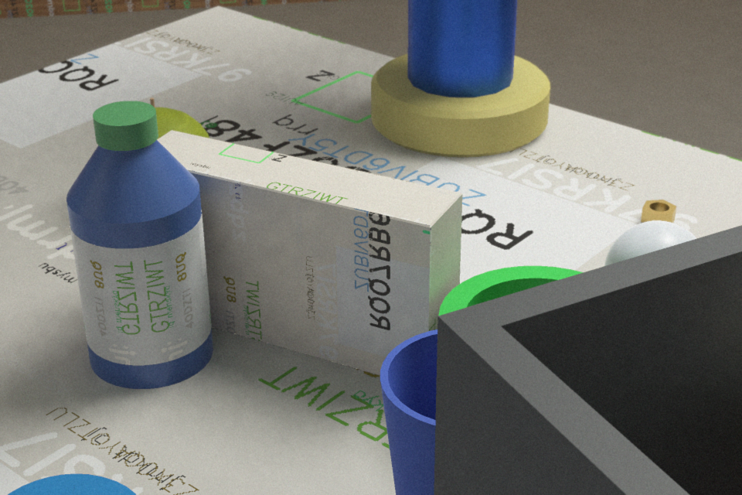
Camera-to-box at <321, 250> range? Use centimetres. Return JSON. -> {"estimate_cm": 63.0}
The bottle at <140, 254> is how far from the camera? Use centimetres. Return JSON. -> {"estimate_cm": 60.4}
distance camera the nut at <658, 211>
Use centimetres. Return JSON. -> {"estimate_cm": 78.4}
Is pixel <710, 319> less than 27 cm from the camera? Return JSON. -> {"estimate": false}
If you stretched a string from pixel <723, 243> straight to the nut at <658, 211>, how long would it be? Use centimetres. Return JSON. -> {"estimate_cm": 36.8}
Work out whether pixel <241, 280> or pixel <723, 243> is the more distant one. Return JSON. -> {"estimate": "pixel <241, 280>"}
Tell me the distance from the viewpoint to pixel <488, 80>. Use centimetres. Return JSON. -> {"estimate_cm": 87.9}
